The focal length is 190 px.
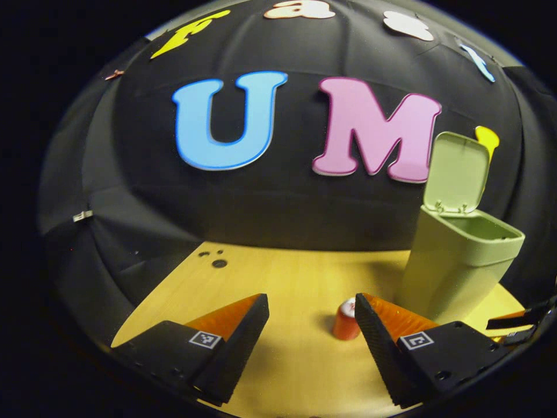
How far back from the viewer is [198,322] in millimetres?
93

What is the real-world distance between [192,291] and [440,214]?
0.667 metres

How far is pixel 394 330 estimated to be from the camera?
0.235ft

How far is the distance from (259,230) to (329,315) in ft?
1.189

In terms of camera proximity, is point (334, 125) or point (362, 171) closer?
point (334, 125)

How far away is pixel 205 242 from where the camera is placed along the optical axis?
2.422 ft

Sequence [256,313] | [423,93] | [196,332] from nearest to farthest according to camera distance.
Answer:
[196,332] → [256,313] → [423,93]

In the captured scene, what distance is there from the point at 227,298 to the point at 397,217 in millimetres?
577

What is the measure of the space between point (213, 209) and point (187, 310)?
35.4 centimetres

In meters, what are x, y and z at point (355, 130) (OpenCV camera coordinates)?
(0.187, -0.231, 0.404)

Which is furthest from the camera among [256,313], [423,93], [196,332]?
[423,93]

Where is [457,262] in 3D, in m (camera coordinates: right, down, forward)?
(0.247, 0.084, 0.159)

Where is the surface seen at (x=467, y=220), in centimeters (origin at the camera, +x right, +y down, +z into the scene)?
(44.6, 2.7, 26.9)

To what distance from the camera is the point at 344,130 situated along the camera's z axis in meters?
0.410

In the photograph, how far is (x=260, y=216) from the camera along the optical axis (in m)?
0.570

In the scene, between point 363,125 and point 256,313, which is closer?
point 256,313

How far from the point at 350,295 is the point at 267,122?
0.559 metres

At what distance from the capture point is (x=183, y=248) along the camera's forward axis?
675mm

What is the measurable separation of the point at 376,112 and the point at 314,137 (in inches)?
7.28

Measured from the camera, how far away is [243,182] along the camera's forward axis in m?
0.517

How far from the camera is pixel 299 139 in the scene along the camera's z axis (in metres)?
0.442

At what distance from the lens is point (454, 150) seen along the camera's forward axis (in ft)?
0.789

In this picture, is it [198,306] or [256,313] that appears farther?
[198,306]
